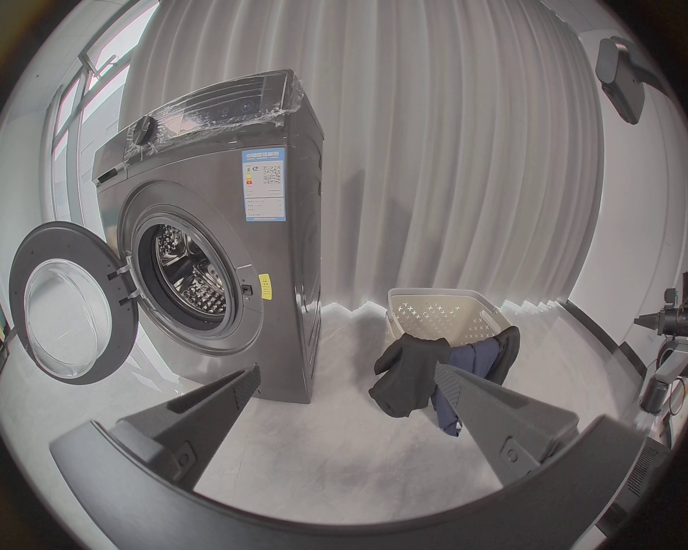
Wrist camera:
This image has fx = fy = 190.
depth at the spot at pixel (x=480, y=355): 388mm
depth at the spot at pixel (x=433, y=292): 619mm
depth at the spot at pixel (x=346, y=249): 900mm
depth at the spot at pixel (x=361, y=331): 910mm
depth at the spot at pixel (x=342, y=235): 888mm
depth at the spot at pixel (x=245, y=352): 421mm
